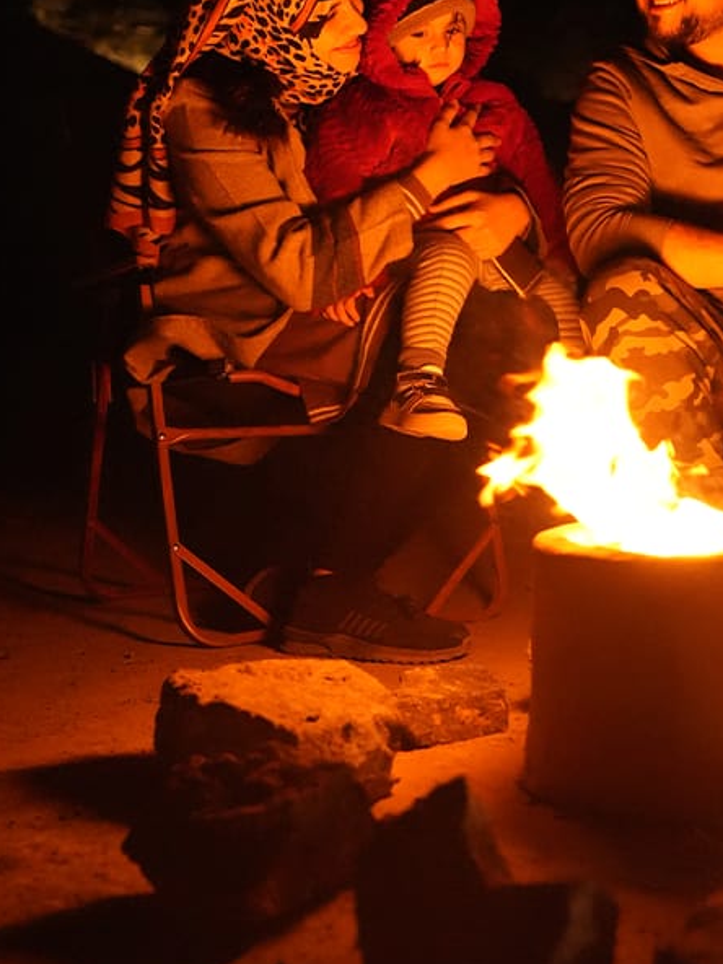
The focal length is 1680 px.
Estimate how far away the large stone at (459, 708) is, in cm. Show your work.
Edge pixels: (394, 706), (510, 706)
Actual span: about 28.3 cm
Apparent span = 510 - 394 = 116 px
Distance = focal length * actual span / apparent span = 1680 * 28.3 / 116 = 409.9 cm
